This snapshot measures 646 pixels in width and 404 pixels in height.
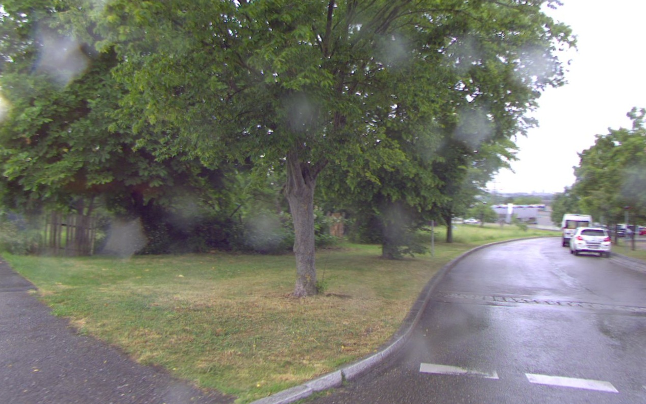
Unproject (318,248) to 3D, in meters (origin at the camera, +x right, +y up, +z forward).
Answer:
(-0.17, -1.55, 17.54)

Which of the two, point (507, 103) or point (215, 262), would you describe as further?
point (507, 103)

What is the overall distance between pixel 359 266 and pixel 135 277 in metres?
5.39

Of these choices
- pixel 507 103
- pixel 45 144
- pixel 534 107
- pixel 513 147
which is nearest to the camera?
pixel 45 144

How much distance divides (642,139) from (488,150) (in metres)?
7.44

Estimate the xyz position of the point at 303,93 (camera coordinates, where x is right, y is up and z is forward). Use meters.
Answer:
(-0.23, 1.24, 5.95)

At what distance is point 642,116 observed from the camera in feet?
71.0

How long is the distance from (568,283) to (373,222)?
15.6m

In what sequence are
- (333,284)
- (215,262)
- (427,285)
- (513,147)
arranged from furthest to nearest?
(513,147) > (215,262) > (427,285) > (333,284)

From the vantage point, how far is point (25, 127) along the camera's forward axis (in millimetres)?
11845

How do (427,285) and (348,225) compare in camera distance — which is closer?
(427,285)

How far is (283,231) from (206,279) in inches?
390

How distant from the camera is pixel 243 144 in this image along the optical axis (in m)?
5.89

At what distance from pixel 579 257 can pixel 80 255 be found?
24098 millimetres

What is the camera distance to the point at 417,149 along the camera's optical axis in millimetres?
12430

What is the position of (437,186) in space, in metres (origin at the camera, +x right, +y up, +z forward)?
(3.25, 0.41, 14.30)

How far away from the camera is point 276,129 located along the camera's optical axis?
6.07 m

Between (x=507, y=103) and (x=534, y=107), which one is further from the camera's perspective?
(x=534, y=107)

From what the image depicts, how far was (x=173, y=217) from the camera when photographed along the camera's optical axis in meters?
15.6

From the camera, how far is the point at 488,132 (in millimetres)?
15563

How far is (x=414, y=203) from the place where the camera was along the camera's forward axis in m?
14.3

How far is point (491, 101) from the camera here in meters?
12.8

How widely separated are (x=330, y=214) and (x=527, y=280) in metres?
11.8
